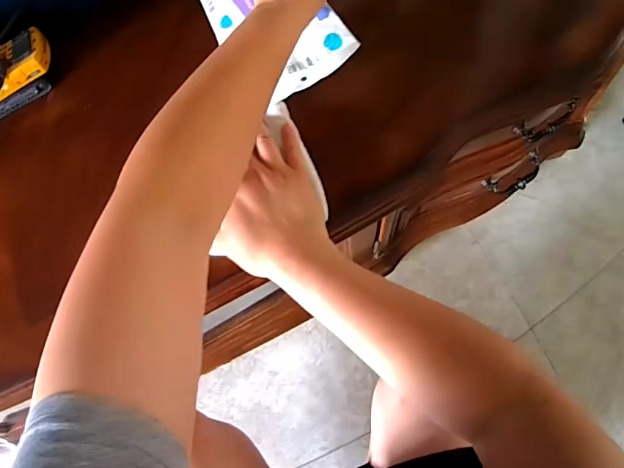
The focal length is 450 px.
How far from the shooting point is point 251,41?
1.097 ft

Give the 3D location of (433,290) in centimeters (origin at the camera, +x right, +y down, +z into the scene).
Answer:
(25.8, 12.2, 93.5)

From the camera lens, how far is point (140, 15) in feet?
1.73

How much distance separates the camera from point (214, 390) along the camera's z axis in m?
0.89

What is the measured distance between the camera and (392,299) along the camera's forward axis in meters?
0.37

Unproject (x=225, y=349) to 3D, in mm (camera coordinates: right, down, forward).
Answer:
(-155, 212, 797)

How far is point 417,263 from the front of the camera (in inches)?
37.44

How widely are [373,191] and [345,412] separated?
1.848 feet

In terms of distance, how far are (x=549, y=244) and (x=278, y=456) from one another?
737 millimetres

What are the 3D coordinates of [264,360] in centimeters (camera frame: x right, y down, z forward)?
(-9.4, 26.3, 91.0)

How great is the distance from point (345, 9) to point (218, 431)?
63.8 cm

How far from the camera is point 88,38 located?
526 mm

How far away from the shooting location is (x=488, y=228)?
0.94 metres

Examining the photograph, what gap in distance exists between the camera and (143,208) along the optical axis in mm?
255

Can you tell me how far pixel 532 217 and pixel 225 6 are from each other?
78.5cm

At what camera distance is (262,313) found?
75.8 centimetres

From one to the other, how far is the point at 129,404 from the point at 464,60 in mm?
535
